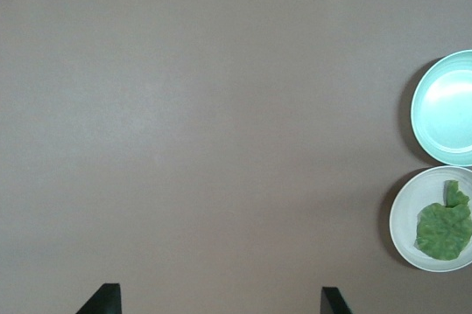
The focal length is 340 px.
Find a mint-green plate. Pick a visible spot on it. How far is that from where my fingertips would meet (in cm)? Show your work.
Where the fingertips would meet: pixel (221, 303), depth ≈ 16.4 cm
Mint-green plate: pixel (466, 97), depth ≈ 59.5 cm
Ahead = object depth - fingertip depth = 59.5 - 16.4 = 43.1 cm
Right of the fingertips ≈ 40.6 cm
Down from the fingertips ≈ -20.0 cm
Distance = √(ahead² + right² + down²) = √(43.1² + 40.6² + (-20.0)²) = 62.5 cm
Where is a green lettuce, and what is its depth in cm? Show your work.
Location: (445, 227)
Edge pixels: (423, 252), (468, 200)
Apparent size = √((468 - 423)² + (252 - 200)²) = 69 px
True size ≈ 12.5 cm
Depth = focal length × true size / apparent size = 340 × 12.5 / 69 = 61.6 cm
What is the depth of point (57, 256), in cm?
64.4
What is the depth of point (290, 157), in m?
0.617
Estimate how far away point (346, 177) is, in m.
0.623
